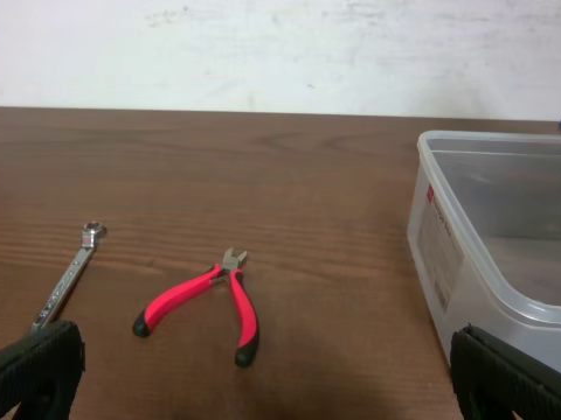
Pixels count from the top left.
The surface at (233,161) lies at roughly 47 cm from the camera.
A straight line from the surface at (331,131) to the surface at (28,70) would be 46 cm long.
From the lens, the surface at (510,144) is about 30 cm away.
As the crow flies, the surface at (98,256) to the surface at (505,174) is 35 cm.
Between the surface at (267,299) and the surface at (510,144), the distance is 23 cm.
Relative to the camera, the surface at (267,299) sits at a depth of 29 cm.
